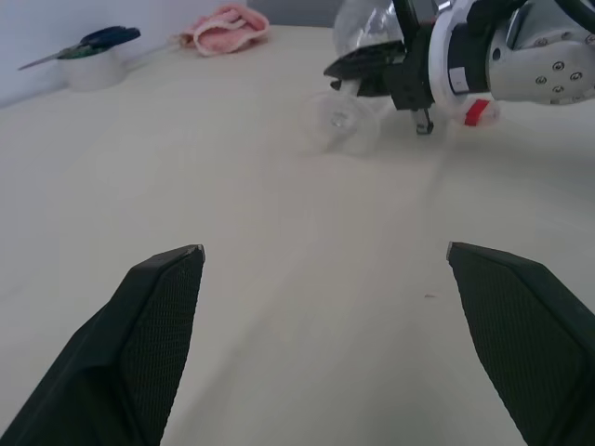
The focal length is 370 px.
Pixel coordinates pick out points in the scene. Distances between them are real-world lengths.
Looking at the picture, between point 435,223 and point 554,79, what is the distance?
0.364ft

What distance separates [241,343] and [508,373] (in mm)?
139

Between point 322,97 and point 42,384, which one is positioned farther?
point 322,97

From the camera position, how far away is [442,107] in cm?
26.9

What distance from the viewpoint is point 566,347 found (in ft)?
0.199

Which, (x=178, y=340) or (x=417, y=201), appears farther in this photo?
(x=417, y=201)

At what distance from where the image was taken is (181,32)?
703mm

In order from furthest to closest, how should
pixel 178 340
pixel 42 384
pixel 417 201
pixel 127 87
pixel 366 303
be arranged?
pixel 127 87, pixel 417 201, pixel 366 303, pixel 178 340, pixel 42 384

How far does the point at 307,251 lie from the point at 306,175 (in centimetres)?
8.9

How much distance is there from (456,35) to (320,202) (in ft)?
0.471

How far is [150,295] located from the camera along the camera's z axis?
69 mm

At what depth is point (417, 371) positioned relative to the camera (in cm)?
16.5

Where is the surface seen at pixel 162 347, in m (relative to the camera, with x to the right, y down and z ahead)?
(-0.026, 0.024, 0.071)

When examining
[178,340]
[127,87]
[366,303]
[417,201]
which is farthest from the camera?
[127,87]

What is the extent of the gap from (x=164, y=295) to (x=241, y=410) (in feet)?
0.368

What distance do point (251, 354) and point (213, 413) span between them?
0.032 metres

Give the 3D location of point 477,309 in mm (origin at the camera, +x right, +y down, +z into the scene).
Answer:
(43, 21, 88)

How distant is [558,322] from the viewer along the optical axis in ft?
0.206

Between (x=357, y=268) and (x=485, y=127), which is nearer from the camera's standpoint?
(x=357, y=268)

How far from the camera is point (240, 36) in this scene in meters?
0.616

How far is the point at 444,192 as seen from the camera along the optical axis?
26.7cm

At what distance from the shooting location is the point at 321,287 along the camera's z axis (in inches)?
8.38

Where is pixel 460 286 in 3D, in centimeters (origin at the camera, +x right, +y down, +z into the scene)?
(4.3, 1.6, 9.7)
